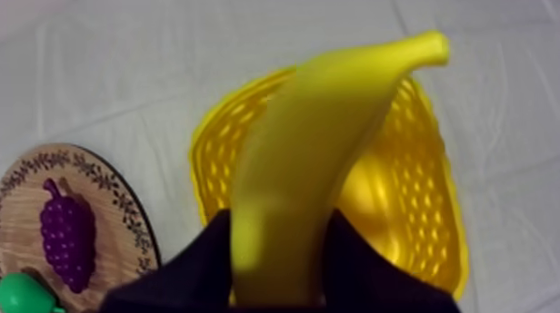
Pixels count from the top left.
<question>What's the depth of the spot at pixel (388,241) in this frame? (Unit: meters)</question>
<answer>0.329 meters</answer>
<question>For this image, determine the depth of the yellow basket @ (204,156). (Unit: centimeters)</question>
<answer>26.7 centimeters</answer>
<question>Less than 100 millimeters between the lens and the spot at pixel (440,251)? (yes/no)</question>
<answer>No</answer>
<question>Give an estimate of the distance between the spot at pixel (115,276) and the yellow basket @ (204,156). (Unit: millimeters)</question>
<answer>204 millimeters</answer>
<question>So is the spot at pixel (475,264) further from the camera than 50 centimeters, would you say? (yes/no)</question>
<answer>No</answer>
